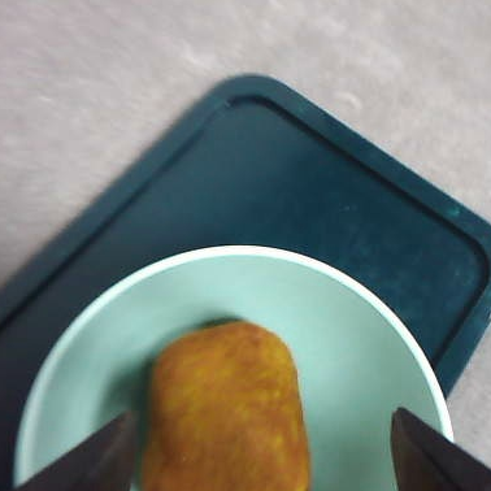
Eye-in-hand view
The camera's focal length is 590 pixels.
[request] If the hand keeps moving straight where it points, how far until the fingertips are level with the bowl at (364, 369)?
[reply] 7.3 cm along the approach axis.
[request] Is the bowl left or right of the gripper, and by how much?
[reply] Around 3.3 cm right.
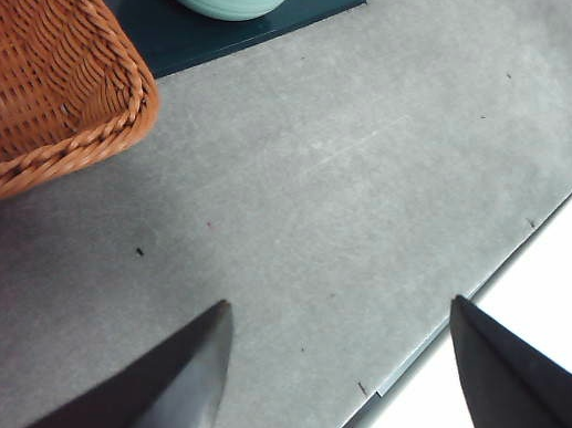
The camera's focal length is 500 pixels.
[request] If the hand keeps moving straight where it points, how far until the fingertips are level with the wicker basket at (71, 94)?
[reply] 18.4 cm along the approach axis.
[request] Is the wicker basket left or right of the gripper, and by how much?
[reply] Around 15.6 cm left.
